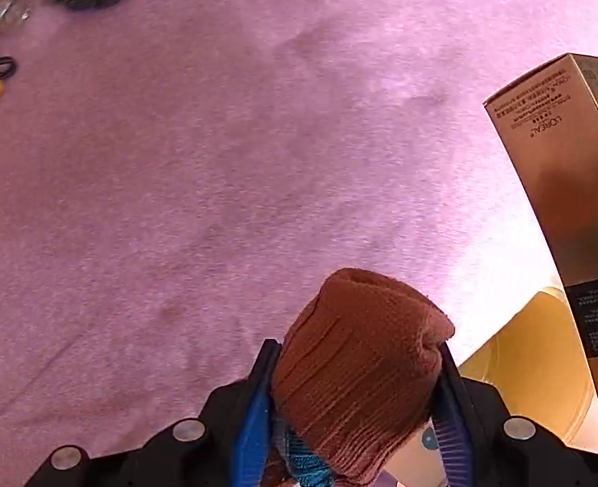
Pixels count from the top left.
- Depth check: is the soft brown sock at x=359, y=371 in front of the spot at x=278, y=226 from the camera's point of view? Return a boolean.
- true
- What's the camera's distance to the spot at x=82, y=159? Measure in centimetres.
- Around 21.1 centimetres.
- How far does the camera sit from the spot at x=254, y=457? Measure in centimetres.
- Roughly 8.2 centimetres from the viewpoint.
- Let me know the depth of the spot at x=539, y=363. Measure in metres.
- Roughly 0.648 metres from the viewpoint.
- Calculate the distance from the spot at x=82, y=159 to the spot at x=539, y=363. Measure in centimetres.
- Just about 74.7 centimetres.
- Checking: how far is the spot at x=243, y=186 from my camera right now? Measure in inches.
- Its depth is about 8.6 inches.
